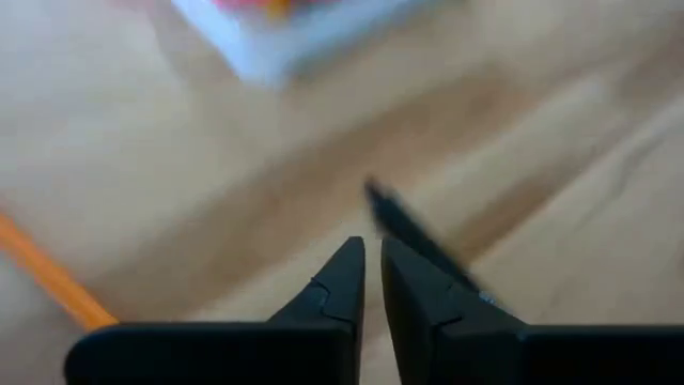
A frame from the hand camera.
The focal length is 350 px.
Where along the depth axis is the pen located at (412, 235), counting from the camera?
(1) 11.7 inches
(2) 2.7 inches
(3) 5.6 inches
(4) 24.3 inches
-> 3
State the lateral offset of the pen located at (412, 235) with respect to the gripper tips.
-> Right 0.7 inches.
